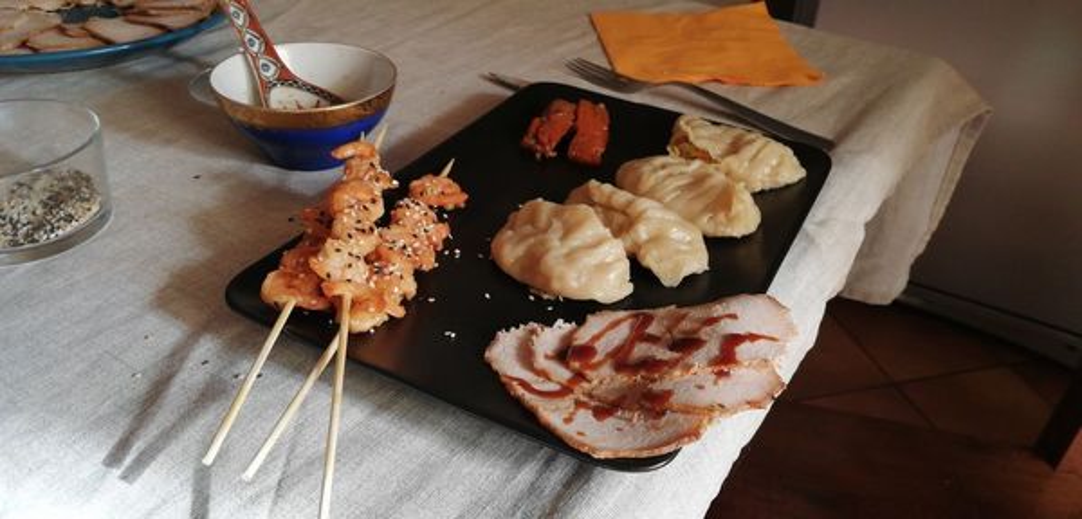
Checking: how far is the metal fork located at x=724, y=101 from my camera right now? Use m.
It's 0.752 meters away.
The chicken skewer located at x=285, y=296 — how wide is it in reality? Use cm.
Around 3.2 centimeters, I'd say.
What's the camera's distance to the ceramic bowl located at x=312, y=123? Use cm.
About 63.0 centimeters from the camera.
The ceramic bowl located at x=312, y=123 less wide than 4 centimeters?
No.
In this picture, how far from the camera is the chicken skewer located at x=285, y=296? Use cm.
Around 51.5 centimeters.
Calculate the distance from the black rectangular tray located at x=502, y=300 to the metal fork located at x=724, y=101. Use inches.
10.8 inches
